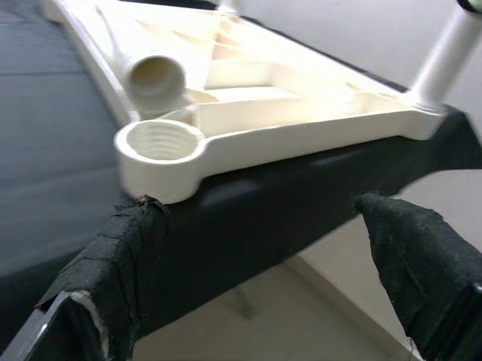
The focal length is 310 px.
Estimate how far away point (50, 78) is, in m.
0.348
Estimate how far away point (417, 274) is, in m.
0.072
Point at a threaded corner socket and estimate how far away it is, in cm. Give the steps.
Location: (160, 144)
Opposite edges: (118, 162), (198, 162)
Span in the image = 198 - 118 = 80 px
True span ≈ 5.3 cm
Depth = focal length * true span / span in the image = 310 * 5.3 / 80 = 20.5 cm
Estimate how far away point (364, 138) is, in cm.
35.4
